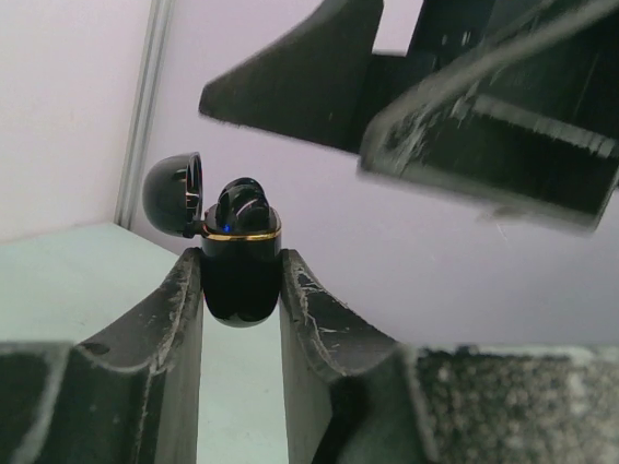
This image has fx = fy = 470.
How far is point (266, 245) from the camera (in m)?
0.126
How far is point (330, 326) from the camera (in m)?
0.088
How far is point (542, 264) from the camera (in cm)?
63.9
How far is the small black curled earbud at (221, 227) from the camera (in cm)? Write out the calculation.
Real span ≈ 4.9 cm
Edge pixels: (175, 157), (274, 307)
Span in pixels = √((274 - 175)² + (307 - 157)²) = 180 px
Depth = focal length × real span / span in pixels = 470 × 4.9 / 180 = 12.8 cm
